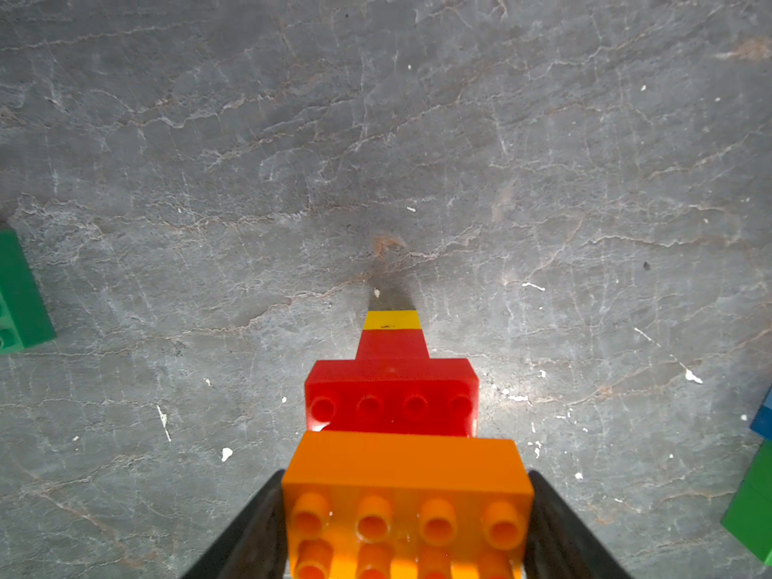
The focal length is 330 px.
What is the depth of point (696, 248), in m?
0.211
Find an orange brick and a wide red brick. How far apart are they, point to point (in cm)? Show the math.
Orange brick: pixel (408, 466), depth ≈ 8.4 cm
Wide red brick: pixel (391, 386), depth ≈ 12.0 cm
Difference in the image plane ≈ 1.2 cm
Depth difference = 12.0 - 8.4 = 3.6 cm
Straight-line distance = √(difference in the image plane² + depth difference²) = √(1.2² + 3.6²) = 3.8 cm
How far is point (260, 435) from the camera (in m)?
0.222
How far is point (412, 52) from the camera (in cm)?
18.1
